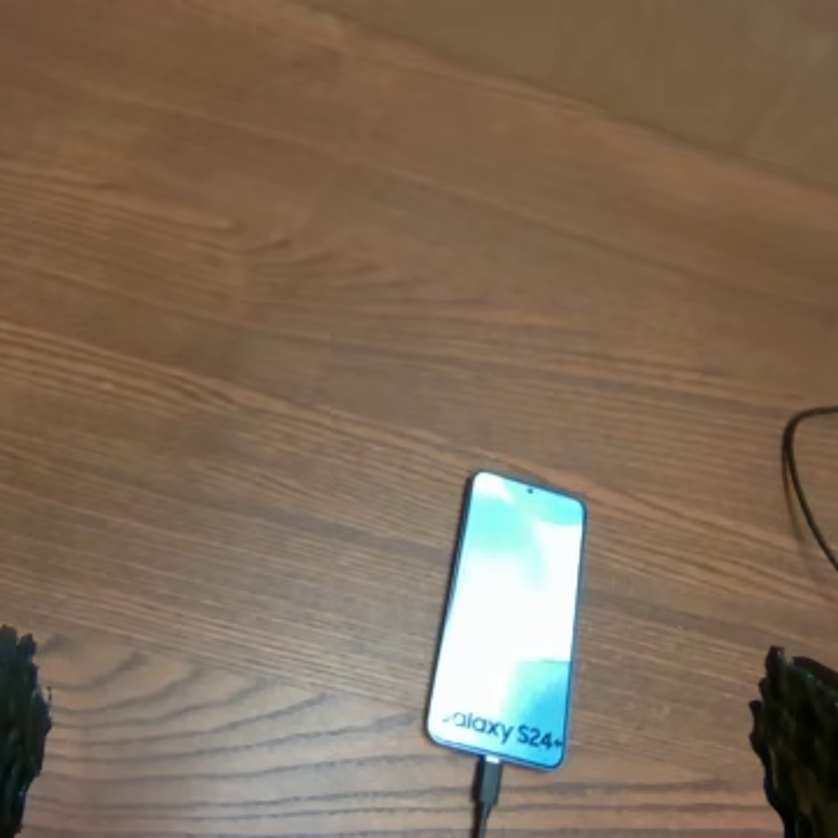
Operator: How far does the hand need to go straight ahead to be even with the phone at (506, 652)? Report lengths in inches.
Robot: Around 9.6 inches
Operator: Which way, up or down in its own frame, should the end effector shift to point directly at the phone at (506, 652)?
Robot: Down
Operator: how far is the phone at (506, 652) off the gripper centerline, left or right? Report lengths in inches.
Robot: Right by 2.1 inches
